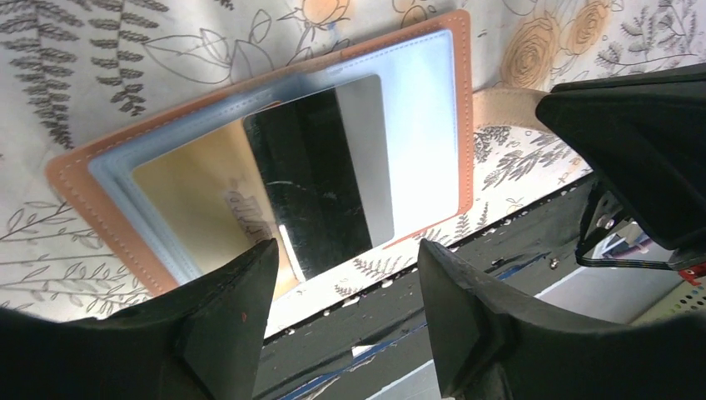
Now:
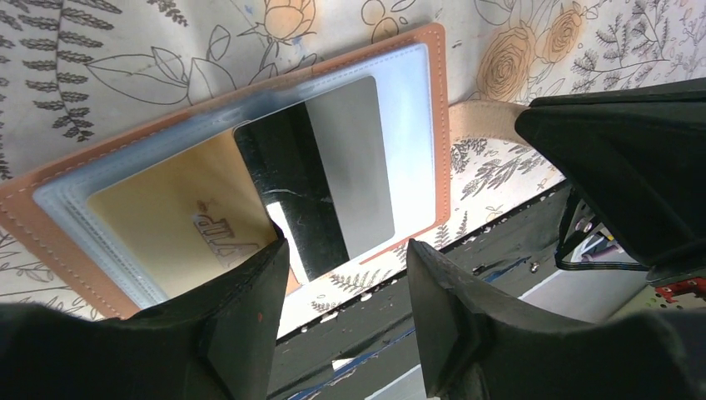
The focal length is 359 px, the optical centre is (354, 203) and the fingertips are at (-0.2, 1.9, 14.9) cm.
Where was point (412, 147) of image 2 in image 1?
[435, 133]
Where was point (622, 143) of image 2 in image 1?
[647, 128]
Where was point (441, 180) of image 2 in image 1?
[464, 167]
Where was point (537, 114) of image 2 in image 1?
[558, 99]
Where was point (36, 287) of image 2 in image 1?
[87, 253]
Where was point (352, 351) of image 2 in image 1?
[372, 338]
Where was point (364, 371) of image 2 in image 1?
[383, 359]
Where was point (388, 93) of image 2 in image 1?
[413, 79]
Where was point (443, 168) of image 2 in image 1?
[466, 156]
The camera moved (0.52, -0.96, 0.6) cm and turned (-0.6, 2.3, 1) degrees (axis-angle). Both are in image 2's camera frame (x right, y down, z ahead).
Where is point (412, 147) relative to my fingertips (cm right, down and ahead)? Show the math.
Same point in image 1: (435, 133)
Lens distortion: small
With the camera's turn undone = (435, 133) rotated by (0.6, -2.3, -1) degrees = (419, 128)
Disparity in y = 128 − 147 = -19 px
Pixels from centre = 128 − 203 = -75 px
Depth = (focal length × move down − pixels from centre × move ahead) / disparity = (359 × (-0.96) − (-75) × 0.6) / (-19) = (-344.64 − (-45)) / (-19) = -299.64 / (-19) = 15.8 cm
Right of the camera = (x − centre x) × depth / focal length = (412 − 354) × 15.8 / 359 = 2.6 cm
Down from the camera = (y − centre y) × depth / focal length = (147 − 203) × 15.8 / 359 = -2.5 cm
From the fingertips = (right, down, depth) − fingertips = (2.6, -2.5, 15.8) − (-0.2, 1.9, 14.9) = (2.8, -4.4, 0.9) cm
Between the fingers? no
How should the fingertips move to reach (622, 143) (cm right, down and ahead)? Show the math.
Same point in image 1: (647, 128)
Lens distortion: small
With the camera's turn undone = (647, 128) rotated by (0.6, -2.3, -1) degrees = (623, 122)
Disparity in y = 122 − 143 = -21 px
Pixels from centre = 122 − 203 = -81 px
Depth = (focal length × move down − pixels from centre × move ahead) / disparity = (359 × (-0.96) − (-81) × 0.6) / (-21) = (-344.64 − (-48.6)) / (-21) = -296.04 / (-21) = 14.1 cm
Right of the camera ≈ 10.7 cm
Down from the camera ≈ -2.4 cm
From the fingertips = (right, down, depth) − fingertips = (10.7, -2.4, 14.1) − (-0.2, 1.9, 14.9) = (10.9, -4.3, -0.8) cm
Between the fingers? no
